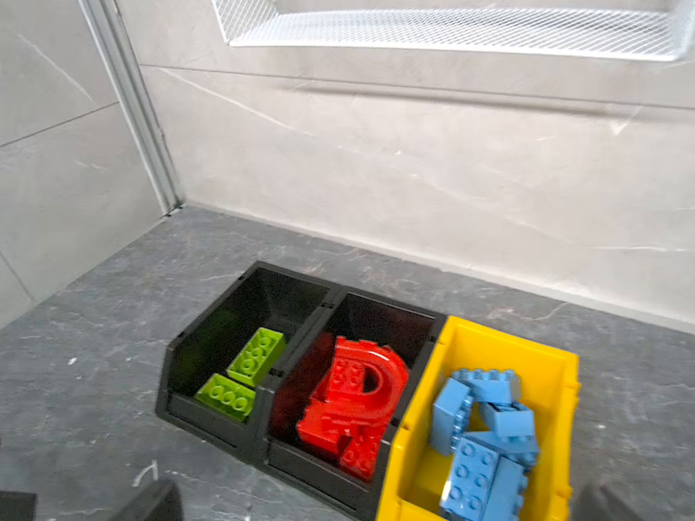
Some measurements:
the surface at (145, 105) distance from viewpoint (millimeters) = 762
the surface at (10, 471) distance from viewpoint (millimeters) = 423
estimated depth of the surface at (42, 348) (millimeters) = 554
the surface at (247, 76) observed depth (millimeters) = 624
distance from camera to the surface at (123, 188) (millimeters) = 791
